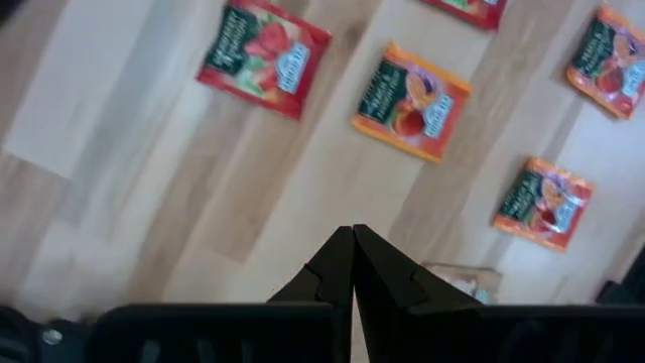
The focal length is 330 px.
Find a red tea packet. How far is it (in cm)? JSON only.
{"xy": [269, 46], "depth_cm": 22.1}
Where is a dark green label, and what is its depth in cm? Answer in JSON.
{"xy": [386, 92], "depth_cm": 24.0}
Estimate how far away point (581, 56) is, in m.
0.261
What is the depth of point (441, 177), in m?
0.262
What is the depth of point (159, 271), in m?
0.237
